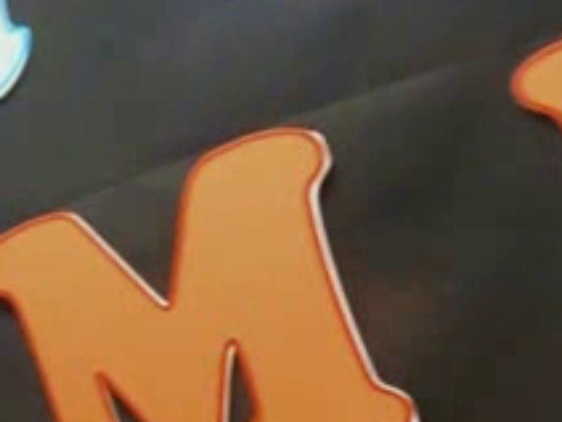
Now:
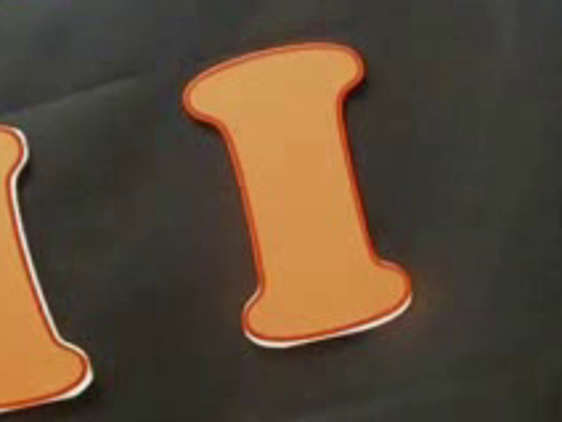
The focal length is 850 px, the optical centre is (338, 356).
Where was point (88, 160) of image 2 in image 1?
[400, 165]
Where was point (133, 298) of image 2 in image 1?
[459, 329]
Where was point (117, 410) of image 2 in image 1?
out of view
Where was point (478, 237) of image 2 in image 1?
out of view
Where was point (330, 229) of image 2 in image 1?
out of view
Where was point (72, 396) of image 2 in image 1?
out of view
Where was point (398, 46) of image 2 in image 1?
out of view
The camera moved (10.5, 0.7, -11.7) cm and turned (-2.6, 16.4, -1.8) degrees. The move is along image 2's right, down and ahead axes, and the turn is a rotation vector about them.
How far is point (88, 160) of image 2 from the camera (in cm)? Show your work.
In image 1: (400, 165)
Lens distortion: too large to triangulate
Depth ≈ 74.8 cm
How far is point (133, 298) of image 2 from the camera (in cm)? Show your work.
In image 1: (459, 329)
Lens distortion: too large to triangulate
Depth ≈ 77.6 cm
